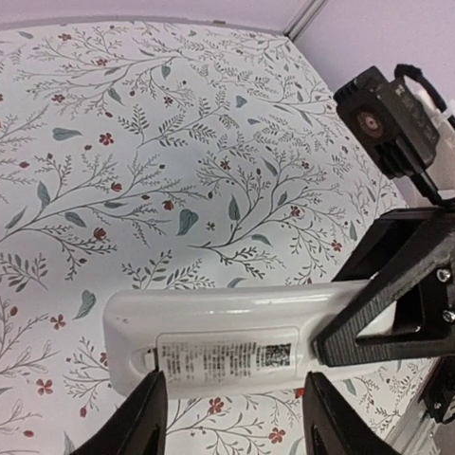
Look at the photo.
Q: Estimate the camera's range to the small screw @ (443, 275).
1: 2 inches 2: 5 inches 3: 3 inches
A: 2
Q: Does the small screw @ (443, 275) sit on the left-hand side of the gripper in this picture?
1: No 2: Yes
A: 1
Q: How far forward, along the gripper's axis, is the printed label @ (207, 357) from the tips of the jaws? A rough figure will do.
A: 1 inch.
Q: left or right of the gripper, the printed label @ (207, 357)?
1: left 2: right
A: 1
